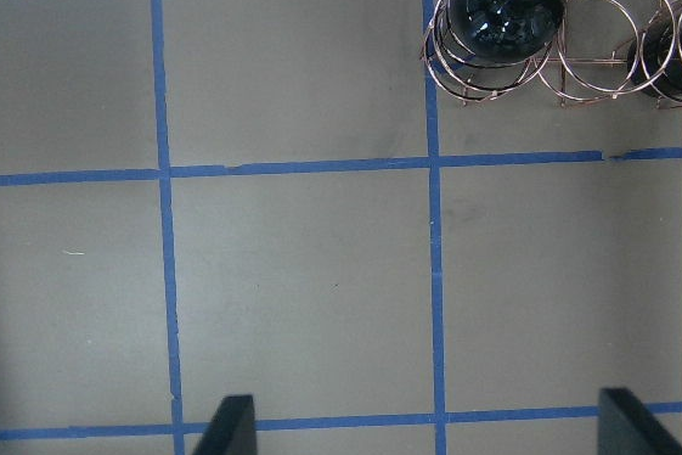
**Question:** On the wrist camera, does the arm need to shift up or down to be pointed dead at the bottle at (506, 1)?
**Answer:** Move the hand up.

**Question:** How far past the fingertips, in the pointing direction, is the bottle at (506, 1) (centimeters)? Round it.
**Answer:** I'd say 17 cm.

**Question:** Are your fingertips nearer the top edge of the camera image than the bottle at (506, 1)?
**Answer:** No.

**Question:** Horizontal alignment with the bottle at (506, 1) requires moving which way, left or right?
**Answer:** Confirmed: right.

